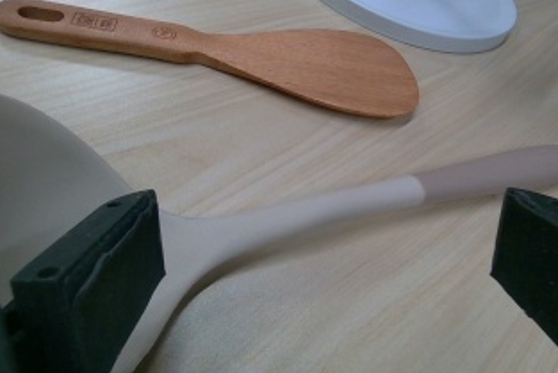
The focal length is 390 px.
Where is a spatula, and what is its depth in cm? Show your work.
Position in the image: (336, 68)
Edges: (36, 0), (416, 87)
Apparent span = √((416 - 36)² + (87 - 0)²) = 390 px
Physical span ≈ 20.9 cm
Depth = focal length × physical span / apparent span = 390 × 20.9 / 390 = 20.9 cm
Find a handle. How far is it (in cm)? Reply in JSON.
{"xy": [29, 18], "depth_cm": 18.8}
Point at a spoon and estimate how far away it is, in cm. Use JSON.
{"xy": [2, 163], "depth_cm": 10.4}
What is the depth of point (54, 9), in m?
0.189
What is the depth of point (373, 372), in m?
0.135
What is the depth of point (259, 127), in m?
0.189
